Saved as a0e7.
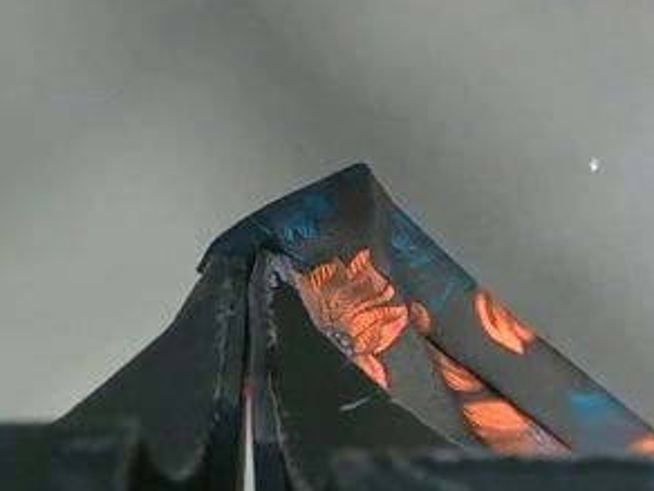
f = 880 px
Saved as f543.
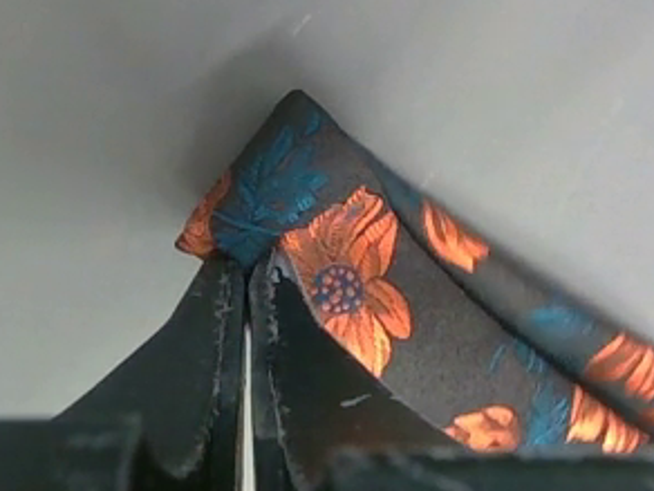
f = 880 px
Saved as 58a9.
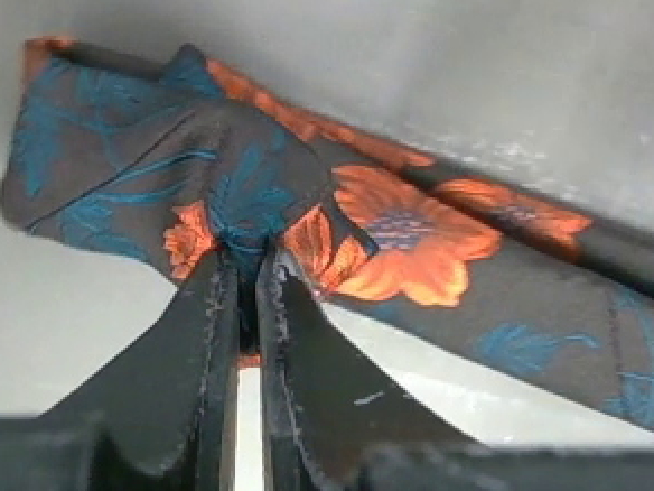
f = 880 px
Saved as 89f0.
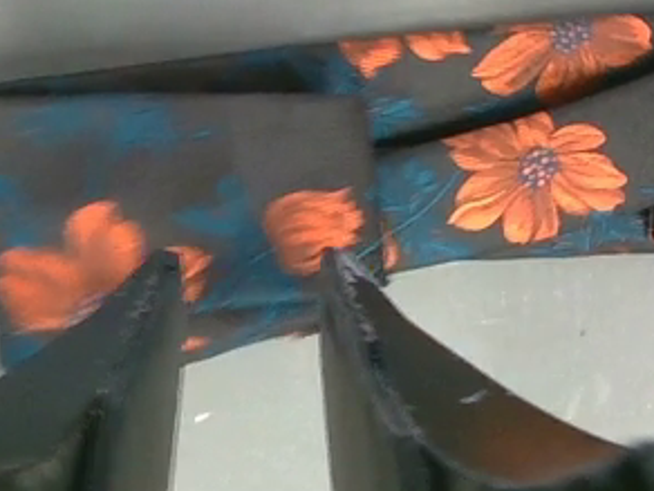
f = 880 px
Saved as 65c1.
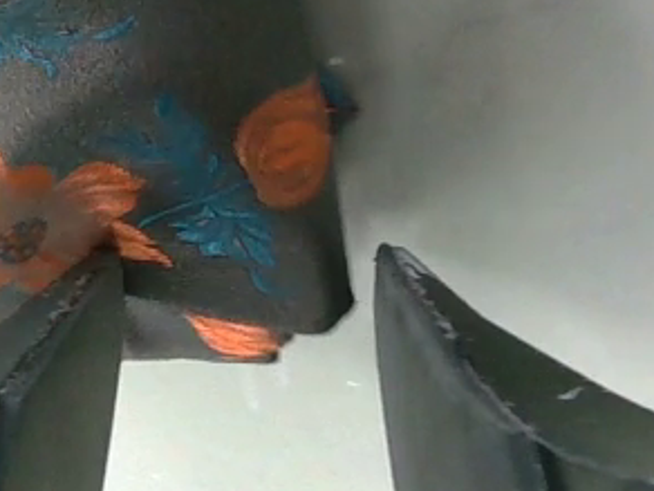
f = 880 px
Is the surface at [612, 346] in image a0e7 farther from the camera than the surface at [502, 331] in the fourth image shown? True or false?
True
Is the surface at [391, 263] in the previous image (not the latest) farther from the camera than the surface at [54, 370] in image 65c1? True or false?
True
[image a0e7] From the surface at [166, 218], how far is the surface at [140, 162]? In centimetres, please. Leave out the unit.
1.9
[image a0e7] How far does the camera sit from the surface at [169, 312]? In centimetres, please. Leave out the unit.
24.4
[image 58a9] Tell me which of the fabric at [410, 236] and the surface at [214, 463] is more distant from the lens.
fabric at [410, 236]
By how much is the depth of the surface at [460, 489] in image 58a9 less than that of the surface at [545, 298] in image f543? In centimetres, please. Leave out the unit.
15.9
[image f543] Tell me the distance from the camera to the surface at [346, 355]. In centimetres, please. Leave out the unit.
10.1
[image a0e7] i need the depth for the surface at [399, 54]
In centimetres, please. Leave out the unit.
22.0
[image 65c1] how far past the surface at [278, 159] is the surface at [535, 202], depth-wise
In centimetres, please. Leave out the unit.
2.6
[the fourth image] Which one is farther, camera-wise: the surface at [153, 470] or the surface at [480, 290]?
surface at [480, 290]
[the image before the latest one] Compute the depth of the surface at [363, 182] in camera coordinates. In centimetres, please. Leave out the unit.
19.1
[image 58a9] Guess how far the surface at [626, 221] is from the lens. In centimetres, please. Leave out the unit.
20.8
